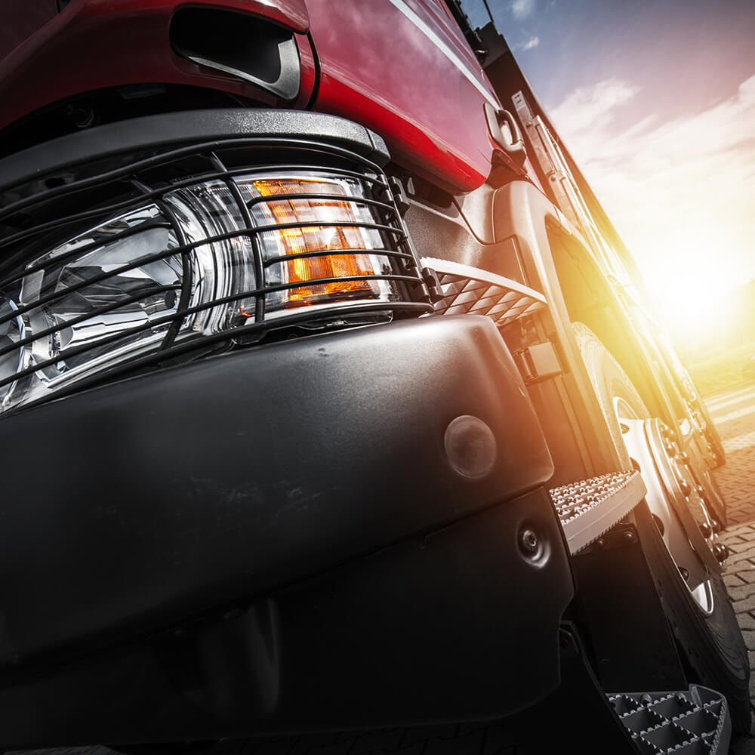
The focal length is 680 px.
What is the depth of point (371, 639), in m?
0.87
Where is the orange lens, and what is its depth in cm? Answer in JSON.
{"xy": [318, 241], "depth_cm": 107.3}
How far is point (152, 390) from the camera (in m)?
0.85
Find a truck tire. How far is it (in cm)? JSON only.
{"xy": [679, 603], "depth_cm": 154.9}
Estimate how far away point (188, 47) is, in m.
1.03
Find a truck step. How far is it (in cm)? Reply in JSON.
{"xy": [481, 293], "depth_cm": 147.3}
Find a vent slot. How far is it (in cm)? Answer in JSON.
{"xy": [238, 47], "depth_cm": 107.4}
